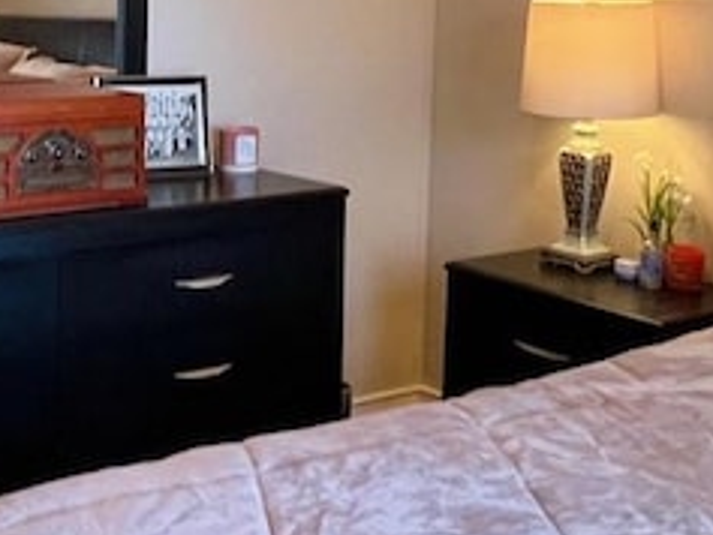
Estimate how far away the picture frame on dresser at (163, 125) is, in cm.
337.1
